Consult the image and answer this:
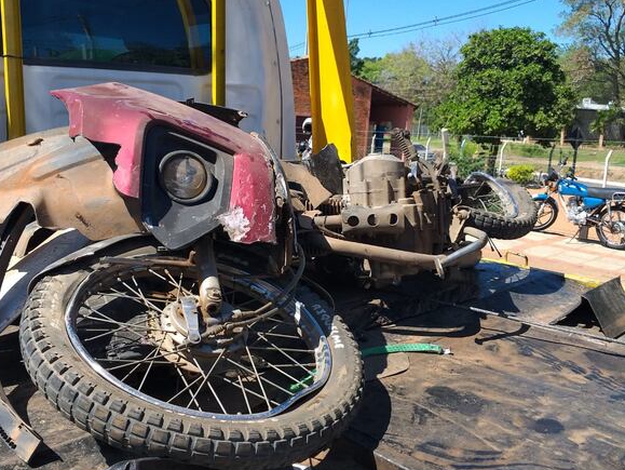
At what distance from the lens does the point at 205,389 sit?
237 cm

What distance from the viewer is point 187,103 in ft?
9.54

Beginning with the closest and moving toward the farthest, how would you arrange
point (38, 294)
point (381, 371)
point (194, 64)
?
point (38, 294) → point (381, 371) → point (194, 64)

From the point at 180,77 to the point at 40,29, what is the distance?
33.2 inches

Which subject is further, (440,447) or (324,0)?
(324,0)

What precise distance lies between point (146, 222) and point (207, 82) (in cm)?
203

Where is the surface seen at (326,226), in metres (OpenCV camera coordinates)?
(0.06, -0.04, 2.87)

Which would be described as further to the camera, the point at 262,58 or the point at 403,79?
the point at 403,79

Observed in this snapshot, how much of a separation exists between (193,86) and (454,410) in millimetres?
2542

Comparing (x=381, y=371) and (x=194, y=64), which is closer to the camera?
(x=381, y=371)

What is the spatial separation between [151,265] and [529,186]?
1185 centimetres

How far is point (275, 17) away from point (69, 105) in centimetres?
232

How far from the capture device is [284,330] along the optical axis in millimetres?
2698

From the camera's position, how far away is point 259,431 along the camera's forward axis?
1.90 m

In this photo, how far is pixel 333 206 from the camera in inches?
121

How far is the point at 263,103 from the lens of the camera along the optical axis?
14.0 feet

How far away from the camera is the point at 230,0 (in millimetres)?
4003

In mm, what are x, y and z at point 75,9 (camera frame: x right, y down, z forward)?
(-1307, -1242, 3448)

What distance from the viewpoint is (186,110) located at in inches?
97.5

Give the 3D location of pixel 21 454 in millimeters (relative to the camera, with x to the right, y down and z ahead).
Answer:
(-844, 634, 1830)

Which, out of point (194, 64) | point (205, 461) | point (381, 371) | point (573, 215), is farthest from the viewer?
point (573, 215)

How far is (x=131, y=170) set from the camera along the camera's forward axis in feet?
6.99

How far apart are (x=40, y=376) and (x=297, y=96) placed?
66.7 ft
